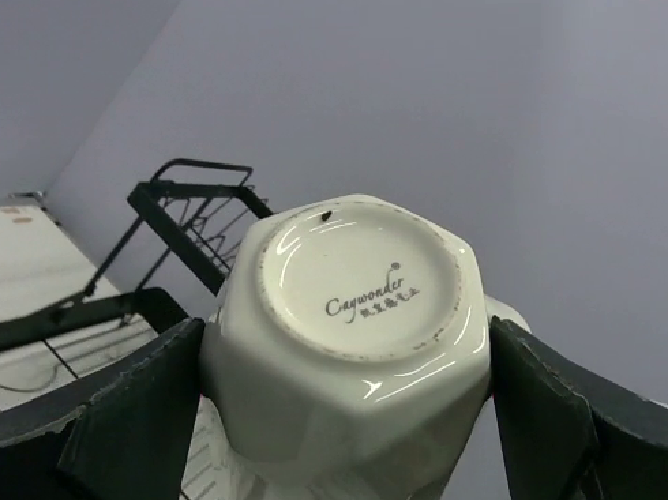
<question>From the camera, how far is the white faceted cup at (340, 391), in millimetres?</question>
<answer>102</answer>
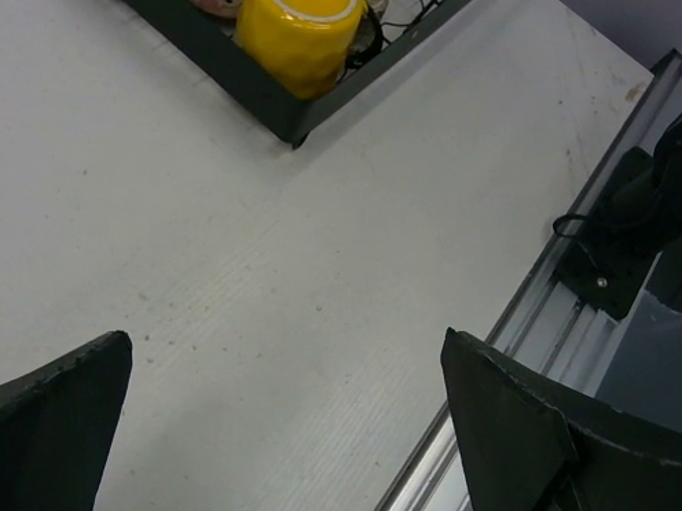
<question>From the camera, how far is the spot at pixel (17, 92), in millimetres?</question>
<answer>393</answer>
